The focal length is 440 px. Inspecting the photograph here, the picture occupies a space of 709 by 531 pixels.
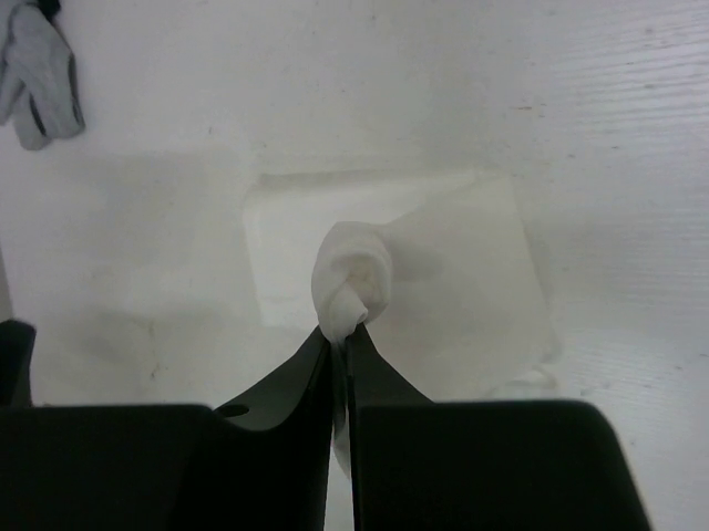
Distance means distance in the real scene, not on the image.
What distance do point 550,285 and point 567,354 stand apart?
0.127 ft

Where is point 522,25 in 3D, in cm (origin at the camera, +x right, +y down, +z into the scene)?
(8.1, -12.0, 21.2)

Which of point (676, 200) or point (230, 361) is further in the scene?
point (230, 361)

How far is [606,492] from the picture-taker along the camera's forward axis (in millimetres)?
29

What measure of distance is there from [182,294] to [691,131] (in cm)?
36.2

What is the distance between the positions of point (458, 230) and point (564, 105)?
0.081 m

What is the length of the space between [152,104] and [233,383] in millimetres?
239

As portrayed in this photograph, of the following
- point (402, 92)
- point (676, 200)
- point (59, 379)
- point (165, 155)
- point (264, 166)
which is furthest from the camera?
point (59, 379)

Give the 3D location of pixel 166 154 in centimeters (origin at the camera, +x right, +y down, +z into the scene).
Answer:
(-15.4, -9.4, 35.2)

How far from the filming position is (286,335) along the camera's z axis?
328mm

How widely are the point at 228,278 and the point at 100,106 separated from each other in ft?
0.657

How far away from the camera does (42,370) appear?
540 mm

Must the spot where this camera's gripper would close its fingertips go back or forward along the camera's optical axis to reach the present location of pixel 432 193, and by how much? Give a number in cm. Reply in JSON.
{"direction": "forward", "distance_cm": 10.1}

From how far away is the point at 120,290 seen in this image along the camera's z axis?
0.422 meters

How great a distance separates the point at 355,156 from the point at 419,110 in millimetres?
49

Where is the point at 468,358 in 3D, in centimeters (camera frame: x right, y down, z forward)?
(6.6, 5.3, 25.6)

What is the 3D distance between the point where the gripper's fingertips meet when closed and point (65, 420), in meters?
0.117

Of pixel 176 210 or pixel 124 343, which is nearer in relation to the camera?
pixel 176 210

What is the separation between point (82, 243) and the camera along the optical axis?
438mm

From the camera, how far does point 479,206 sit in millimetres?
238

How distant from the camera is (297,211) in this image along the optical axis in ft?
0.983

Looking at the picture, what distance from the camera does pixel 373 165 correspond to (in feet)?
0.871

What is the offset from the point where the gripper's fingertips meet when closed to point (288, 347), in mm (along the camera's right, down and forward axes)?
(-46, 40, 180)

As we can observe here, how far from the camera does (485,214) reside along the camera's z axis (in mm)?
237

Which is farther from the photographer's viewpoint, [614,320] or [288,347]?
[288,347]

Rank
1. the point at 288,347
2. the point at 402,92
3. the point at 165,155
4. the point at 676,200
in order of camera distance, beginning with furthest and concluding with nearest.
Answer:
the point at 165,155, the point at 288,347, the point at 402,92, the point at 676,200

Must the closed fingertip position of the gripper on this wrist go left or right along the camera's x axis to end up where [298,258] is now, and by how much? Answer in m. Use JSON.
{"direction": "left", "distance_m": 0.036}
